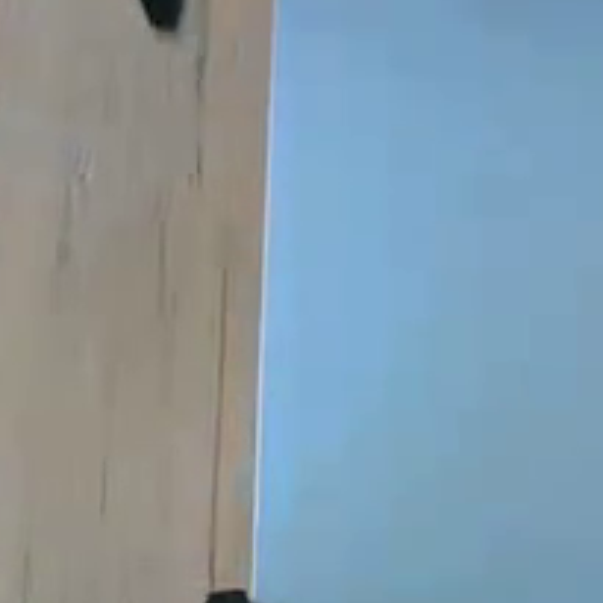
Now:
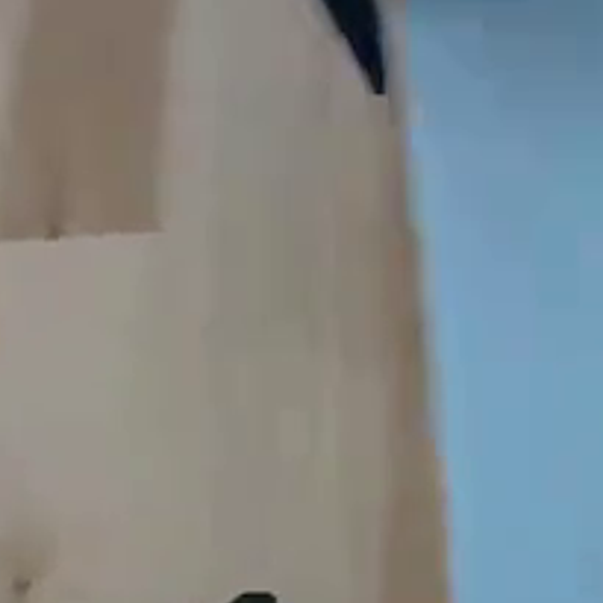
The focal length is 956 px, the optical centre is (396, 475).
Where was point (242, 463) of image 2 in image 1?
[67, 565]
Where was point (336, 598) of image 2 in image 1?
out of view
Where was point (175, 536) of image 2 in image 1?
out of view
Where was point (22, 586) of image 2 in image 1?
out of view
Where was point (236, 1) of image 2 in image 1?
out of view
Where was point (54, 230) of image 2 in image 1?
out of view
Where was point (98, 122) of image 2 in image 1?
out of view
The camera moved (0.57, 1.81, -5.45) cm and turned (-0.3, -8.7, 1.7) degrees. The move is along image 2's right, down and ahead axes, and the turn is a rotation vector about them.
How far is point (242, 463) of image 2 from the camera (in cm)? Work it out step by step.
Same point in image 1: (67, 565)
Lens distortion: small
With the camera's turn undone = (67, 565) rotated by (0.3, 8.7, -1.7) degrees = (225, 564)
Shift in y = 564 - 463 = 101 px
Pixels from centre = 564 - 475 = 89 px
Depth = (focal length × move down - pixels from centre × move ahead) / shift = (956 × 1.81 - 89 × (-5.45)) / 101 = (1730.36 - (-485.05)) / 101 = 2215.41 / 101 = 21.9 cm
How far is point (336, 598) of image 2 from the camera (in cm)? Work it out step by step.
Same point in image 1: out of view, so can't triangulate
Depth by eye ≈ 20.7 cm
